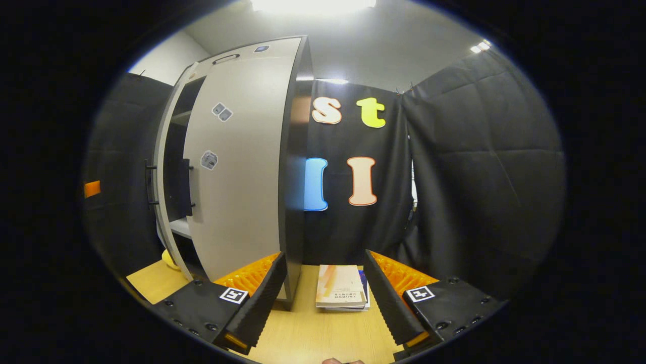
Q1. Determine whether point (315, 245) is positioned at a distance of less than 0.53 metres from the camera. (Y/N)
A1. N

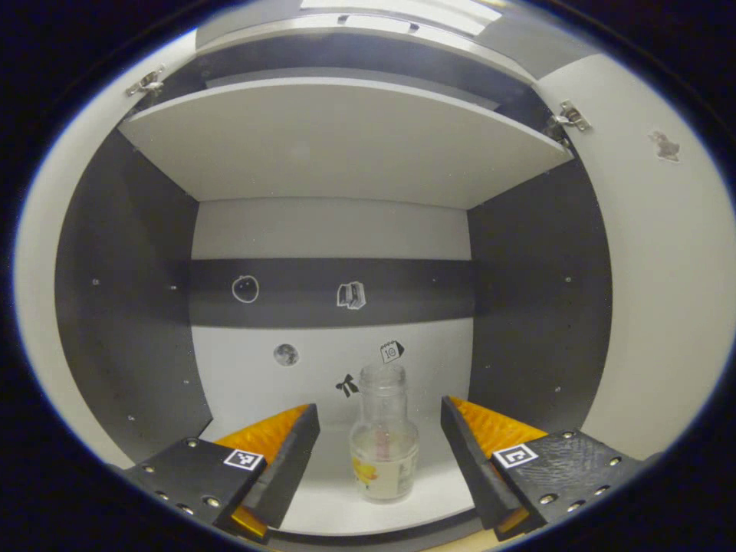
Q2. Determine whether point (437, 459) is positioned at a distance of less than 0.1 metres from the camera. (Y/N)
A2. N

